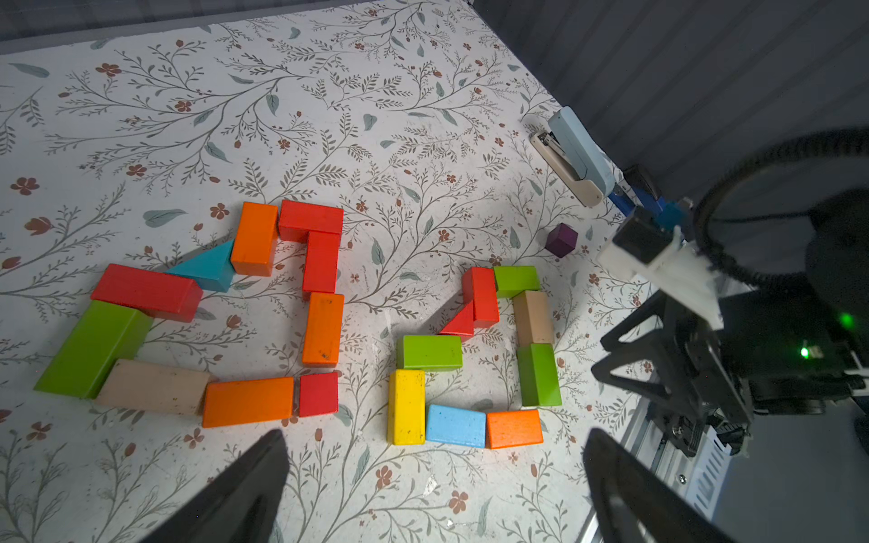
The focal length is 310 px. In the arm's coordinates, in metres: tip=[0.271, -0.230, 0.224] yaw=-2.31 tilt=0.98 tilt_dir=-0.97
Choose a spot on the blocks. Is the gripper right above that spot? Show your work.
Blocks: at (321, 330)
Spot straight below the gripper: (359, 439)
Offset right in the picture: about -0.044 m
Offset up in the picture: about 0.080 m
Picture right, in the arm's axes = (cos(yaw), sin(yaw)) = (cos(-2.31), sin(-2.31)) = (-0.674, -0.739)
Picture up, in the arm's axes = (-sin(yaw), cos(yaw)) = (0.739, -0.674)
Move = offset right * picture right + offset up * picture up = -0.044 * (-0.674, -0.739) + 0.080 * (0.739, -0.674) = (0.089, -0.021) m
New position = tip + move = (0.271, -0.230) + (0.089, -0.021) = (0.360, -0.251) m
Distance to move = sqrt(0.089^2 + (-0.021)^2) = 0.091 m
Lined up (within 0.02 m)? 0.091 >= 0.02, so no
